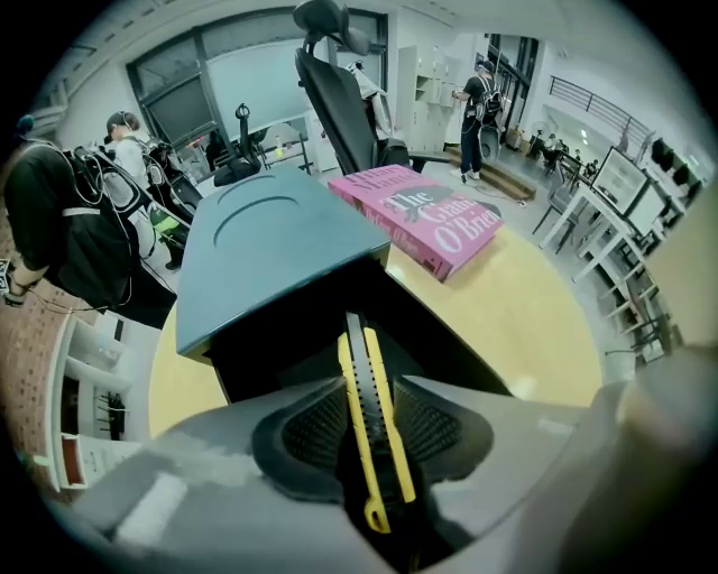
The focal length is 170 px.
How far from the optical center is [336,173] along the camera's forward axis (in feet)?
6.636

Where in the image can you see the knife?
[365,382]

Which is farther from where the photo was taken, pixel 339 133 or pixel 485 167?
pixel 485 167

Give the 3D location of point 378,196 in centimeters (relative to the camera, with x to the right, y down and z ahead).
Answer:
(2.2, -13.0, 21.4)

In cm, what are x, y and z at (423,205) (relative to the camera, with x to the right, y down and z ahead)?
(8.0, -11.3, 20.3)

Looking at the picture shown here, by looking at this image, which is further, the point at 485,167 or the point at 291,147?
the point at 485,167

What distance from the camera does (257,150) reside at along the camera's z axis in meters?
1.418

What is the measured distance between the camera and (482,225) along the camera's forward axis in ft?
0.613

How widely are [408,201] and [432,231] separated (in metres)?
0.067

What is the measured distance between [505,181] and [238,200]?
316.4cm

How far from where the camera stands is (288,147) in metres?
1.586

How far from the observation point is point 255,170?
59.53 inches

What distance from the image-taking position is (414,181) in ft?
0.814

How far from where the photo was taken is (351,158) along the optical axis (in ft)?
1.155

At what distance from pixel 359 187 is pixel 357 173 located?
6.3 cm

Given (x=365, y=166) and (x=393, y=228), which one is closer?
(x=393, y=228)

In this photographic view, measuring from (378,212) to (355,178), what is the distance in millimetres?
109

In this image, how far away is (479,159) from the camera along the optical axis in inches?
70.26
